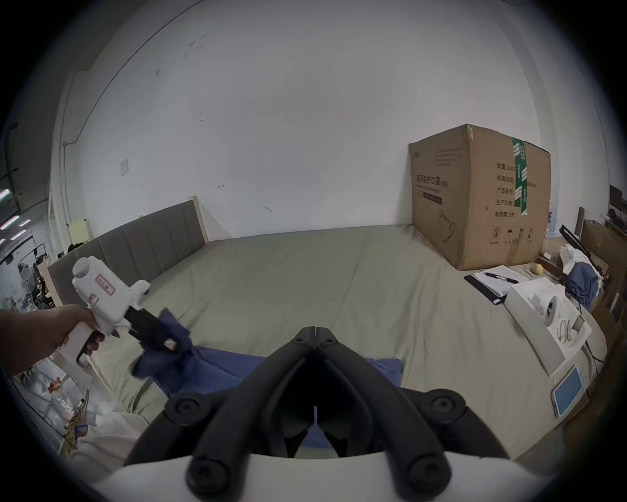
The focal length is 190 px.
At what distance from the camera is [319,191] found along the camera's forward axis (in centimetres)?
110.2

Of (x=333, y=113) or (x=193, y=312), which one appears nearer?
(x=193, y=312)

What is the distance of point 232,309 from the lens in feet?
1.690

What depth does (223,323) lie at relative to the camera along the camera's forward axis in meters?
0.460

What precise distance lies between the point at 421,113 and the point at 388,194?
0.576m

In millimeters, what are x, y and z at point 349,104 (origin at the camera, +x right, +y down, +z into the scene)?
(211, -861, 853)

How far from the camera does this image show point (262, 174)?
3.631 ft

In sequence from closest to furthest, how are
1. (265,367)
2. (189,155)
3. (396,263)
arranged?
(265,367), (396,263), (189,155)

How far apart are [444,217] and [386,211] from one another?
0.473 metres

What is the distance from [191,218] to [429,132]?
67.35 inches

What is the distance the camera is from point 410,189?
3.284 ft

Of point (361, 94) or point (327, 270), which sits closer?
point (327, 270)

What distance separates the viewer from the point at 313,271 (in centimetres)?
67.5

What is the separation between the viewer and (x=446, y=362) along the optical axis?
0.258 meters

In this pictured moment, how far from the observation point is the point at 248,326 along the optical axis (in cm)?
44.2

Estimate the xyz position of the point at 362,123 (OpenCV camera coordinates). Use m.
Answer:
(0.290, -0.742, 0.893)

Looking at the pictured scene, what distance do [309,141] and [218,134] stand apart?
66.0 centimetres

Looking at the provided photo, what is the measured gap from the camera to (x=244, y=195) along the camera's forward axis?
1181 mm

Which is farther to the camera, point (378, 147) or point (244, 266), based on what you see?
point (378, 147)

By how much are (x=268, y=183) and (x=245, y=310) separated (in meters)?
0.876

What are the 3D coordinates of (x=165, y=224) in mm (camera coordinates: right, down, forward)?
(-936, -171, 925)

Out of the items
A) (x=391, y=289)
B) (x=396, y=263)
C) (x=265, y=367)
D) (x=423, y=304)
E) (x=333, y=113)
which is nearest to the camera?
(x=265, y=367)

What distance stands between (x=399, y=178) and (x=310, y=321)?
97.8cm
